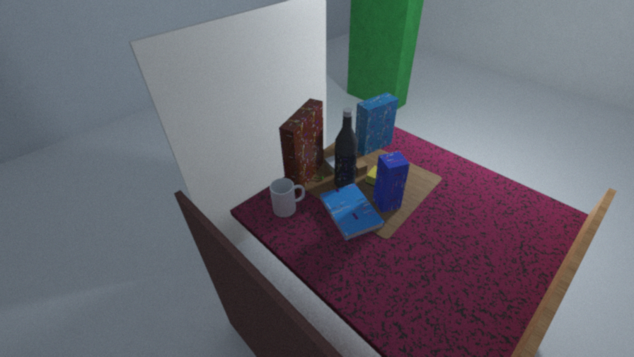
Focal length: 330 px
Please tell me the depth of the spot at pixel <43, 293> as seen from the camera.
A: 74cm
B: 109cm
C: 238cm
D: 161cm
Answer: D
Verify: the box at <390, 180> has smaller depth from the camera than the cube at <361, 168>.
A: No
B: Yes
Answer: B
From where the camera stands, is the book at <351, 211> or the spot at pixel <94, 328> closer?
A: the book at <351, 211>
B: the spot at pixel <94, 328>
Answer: A
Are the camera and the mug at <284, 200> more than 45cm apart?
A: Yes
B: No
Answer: A
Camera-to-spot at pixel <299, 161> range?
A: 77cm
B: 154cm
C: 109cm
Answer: C
